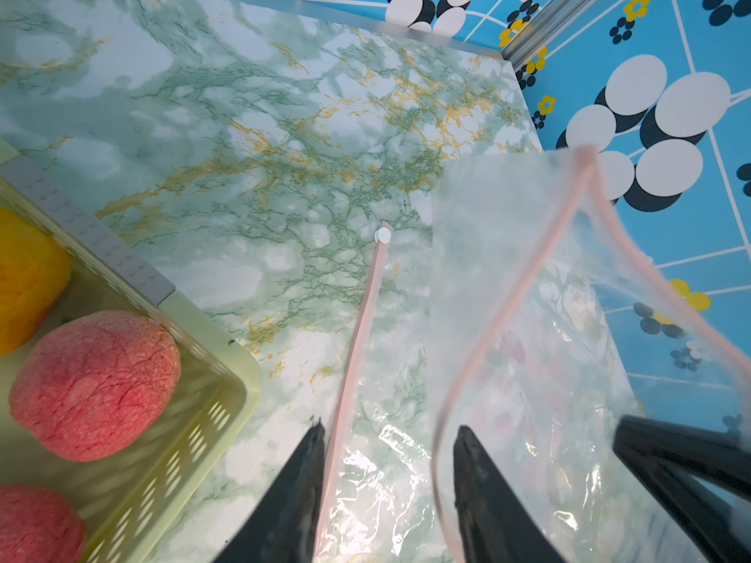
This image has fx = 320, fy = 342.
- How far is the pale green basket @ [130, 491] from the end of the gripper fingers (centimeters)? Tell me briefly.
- Estimated at 19.1cm.
